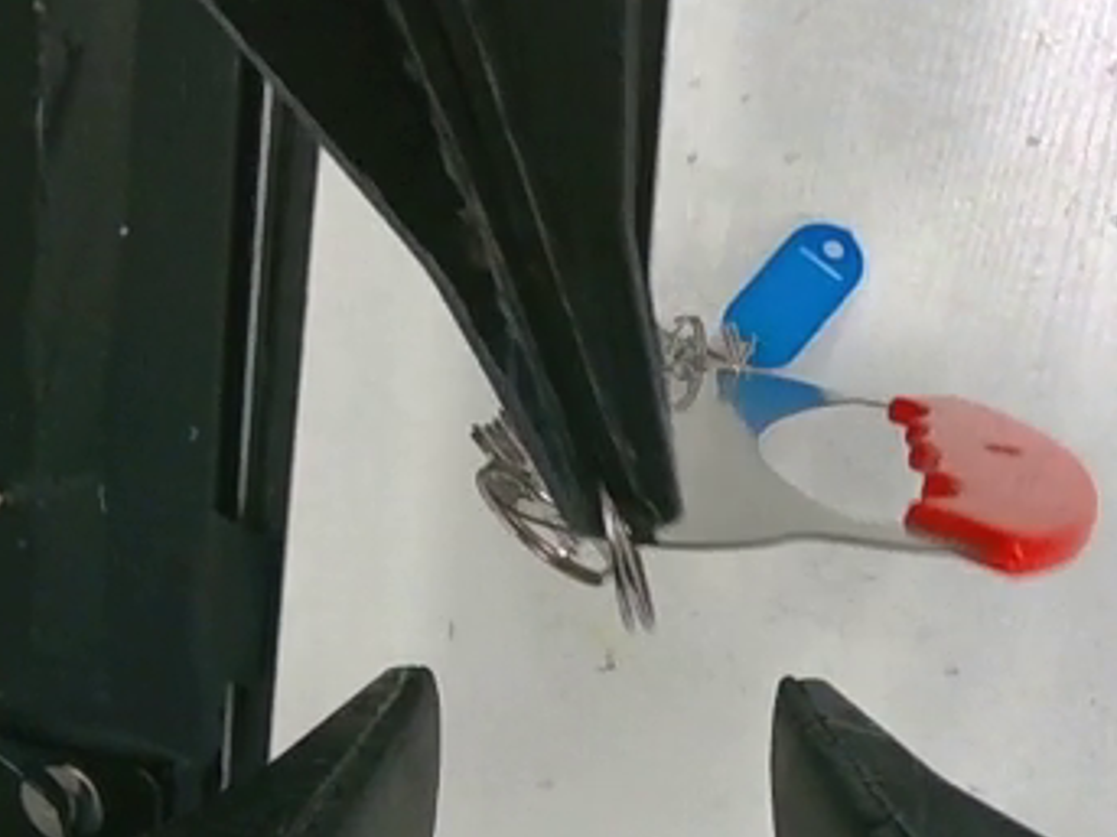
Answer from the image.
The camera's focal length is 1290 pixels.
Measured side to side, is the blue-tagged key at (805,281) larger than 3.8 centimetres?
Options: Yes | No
No
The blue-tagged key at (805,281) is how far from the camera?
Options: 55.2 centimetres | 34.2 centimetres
34.2 centimetres
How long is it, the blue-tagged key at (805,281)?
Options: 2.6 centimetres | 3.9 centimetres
3.9 centimetres
